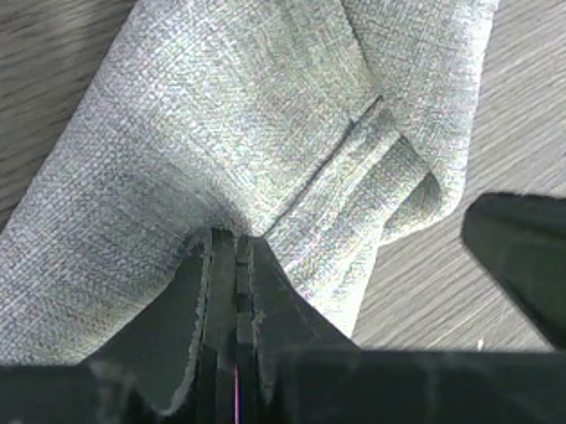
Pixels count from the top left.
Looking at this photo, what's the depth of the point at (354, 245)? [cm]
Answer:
Looks like 16.5 cm.
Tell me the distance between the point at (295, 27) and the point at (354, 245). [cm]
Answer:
About 5.5 cm.
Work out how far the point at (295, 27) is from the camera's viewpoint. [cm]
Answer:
Around 13.2 cm.
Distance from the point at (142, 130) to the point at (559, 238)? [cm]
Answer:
7.1 cm or so.
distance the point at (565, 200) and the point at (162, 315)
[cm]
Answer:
The distance is about 6.8 cm.
